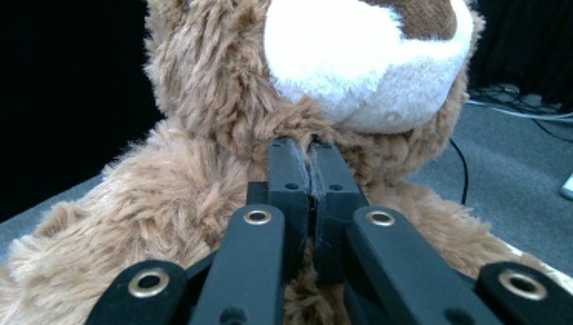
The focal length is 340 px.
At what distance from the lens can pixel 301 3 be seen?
0.11 metres

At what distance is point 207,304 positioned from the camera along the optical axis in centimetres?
5.3

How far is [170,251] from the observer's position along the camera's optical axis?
0.09m

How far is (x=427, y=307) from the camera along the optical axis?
0.177ft

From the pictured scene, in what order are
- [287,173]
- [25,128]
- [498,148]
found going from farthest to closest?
[498,148], [25,128], [287,173]

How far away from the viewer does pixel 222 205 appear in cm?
11.0

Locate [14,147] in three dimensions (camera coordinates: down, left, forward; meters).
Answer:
(-0.049, 0.863, 1.017)

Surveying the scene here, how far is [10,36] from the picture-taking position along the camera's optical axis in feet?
2.84

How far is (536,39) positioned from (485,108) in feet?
1.26

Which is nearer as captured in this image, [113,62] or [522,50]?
[113,62]

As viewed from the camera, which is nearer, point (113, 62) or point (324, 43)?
point (324, 43)

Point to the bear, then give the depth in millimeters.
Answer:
[201, 116], 128 millimeters

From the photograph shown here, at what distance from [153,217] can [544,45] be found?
2.04 m

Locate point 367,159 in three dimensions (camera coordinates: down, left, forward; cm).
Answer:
(-0.1, -3.2, 13.6)

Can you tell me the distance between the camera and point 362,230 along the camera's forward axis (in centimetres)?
7.4

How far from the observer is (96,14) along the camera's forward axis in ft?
3.18

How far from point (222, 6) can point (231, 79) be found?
2.5cm

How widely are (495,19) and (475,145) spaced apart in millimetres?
631
